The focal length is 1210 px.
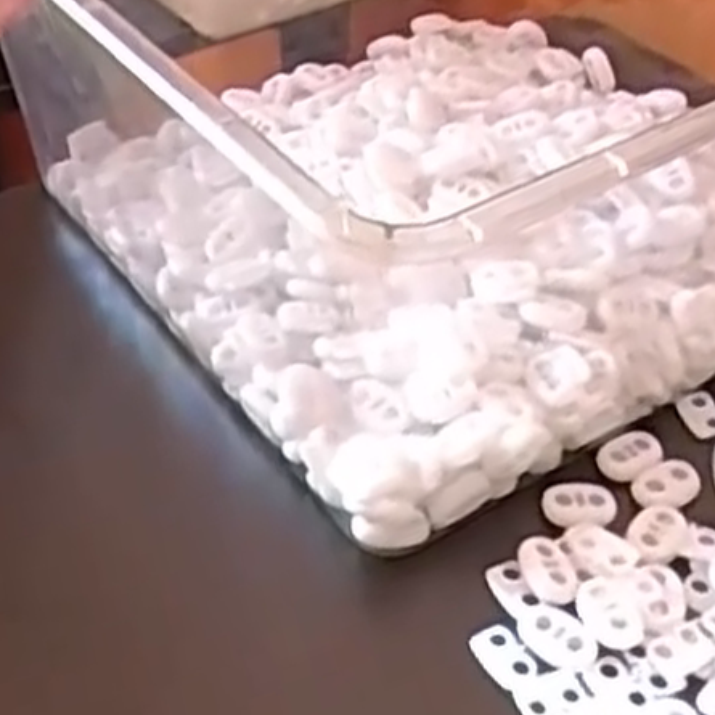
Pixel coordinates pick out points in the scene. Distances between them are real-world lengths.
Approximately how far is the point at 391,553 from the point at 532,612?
4.4cm

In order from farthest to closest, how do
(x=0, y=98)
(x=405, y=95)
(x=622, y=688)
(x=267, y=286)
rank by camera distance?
1. (x=0, y=98)
2. (x=405, y=95)
3. (x=267, y=286)
4. (x=622, y=688)

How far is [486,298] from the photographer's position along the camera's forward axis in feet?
1.353

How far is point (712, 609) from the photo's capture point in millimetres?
367

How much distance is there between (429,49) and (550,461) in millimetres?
251

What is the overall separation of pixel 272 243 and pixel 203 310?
0.125ft

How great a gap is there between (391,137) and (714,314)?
143 millimetres

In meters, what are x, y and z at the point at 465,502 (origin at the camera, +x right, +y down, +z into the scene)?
(0.032, 0.043, 0.378)

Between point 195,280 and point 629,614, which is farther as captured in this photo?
point 195,280

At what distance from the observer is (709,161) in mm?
496

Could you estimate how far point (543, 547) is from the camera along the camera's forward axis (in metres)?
0.377

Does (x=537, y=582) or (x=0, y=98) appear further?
(x=0, y=98)

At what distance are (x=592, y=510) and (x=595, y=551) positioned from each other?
0.85 inches

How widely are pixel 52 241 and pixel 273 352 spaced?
127 millimetres

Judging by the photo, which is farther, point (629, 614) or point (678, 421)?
point (678, 421)

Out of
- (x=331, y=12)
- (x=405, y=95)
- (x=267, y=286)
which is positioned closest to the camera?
(x=267, y=286)

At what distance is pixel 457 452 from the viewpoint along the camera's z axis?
14.66 inches

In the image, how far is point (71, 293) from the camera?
46.0 cm

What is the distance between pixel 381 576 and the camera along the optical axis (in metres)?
0.384

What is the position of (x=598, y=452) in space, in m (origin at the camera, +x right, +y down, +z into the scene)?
(0.078, 0.030, 0.409)

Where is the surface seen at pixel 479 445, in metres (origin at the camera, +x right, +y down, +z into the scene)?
(0.036, 0.026, 0.372)

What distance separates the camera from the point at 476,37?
1.960ft

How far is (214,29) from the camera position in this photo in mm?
615
